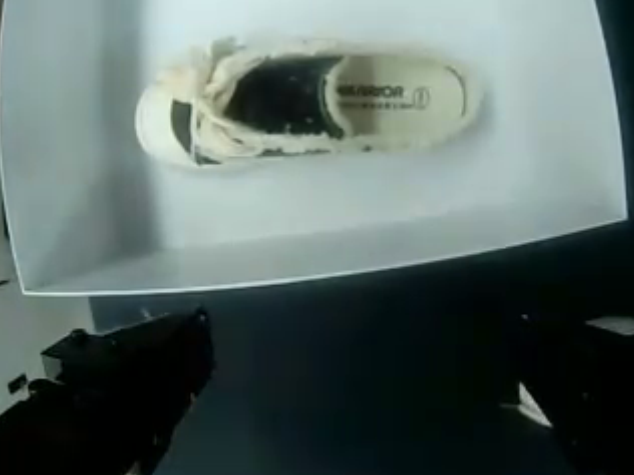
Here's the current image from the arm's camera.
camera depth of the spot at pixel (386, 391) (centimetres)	37.1
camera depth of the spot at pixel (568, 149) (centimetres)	24.2
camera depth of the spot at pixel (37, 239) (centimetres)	25.0
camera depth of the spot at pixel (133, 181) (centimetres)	35.5
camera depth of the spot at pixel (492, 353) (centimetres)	35.6
